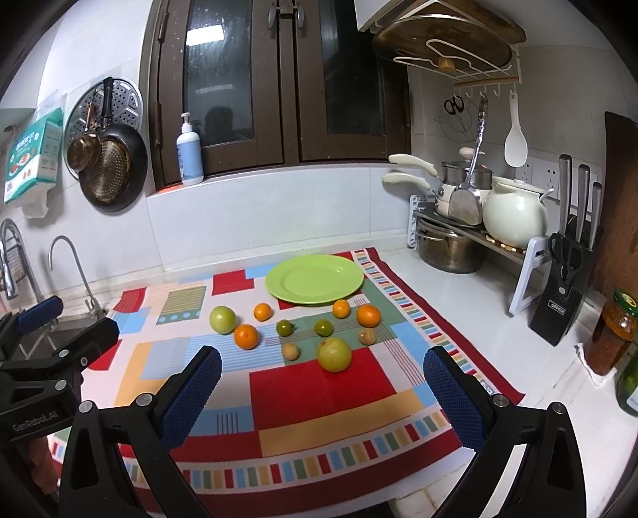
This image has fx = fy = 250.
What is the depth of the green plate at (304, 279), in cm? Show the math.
Real span: about 21.9 cm
Edges: (265, 279), (363, 279)
Span in pixels = 363 - 265 = 98 px
Distance = focal length * real span / span in pixels = 250 * 21.9 / 98 = 55.9 cm
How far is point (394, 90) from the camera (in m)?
0.575
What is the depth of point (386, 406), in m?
0.271
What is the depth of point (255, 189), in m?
0.556
